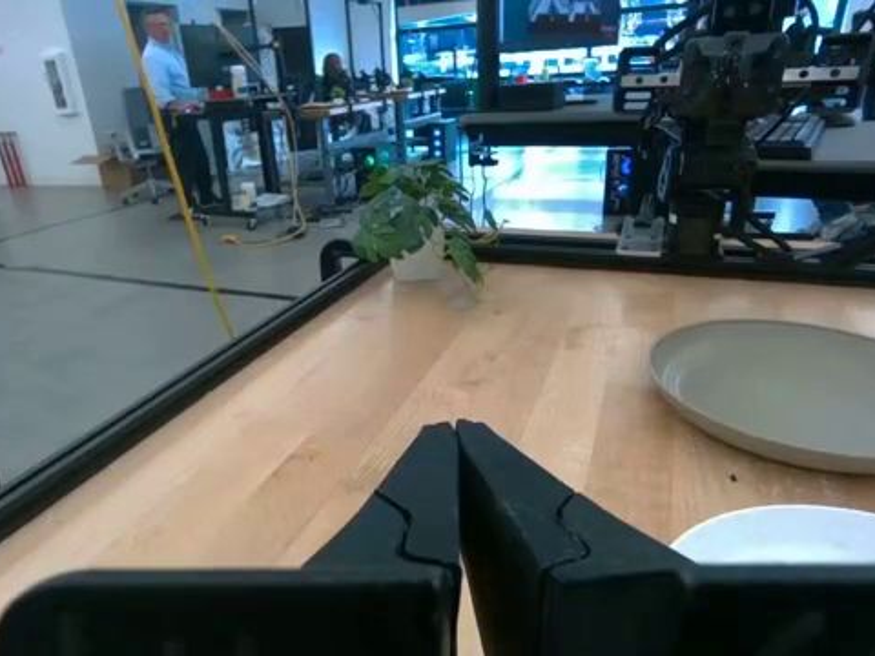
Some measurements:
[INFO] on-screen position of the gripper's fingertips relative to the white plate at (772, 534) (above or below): above
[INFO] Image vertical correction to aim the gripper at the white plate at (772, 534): down
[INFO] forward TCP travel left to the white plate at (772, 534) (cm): 14.1
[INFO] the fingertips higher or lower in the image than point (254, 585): higher
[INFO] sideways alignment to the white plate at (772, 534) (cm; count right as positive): 17.6
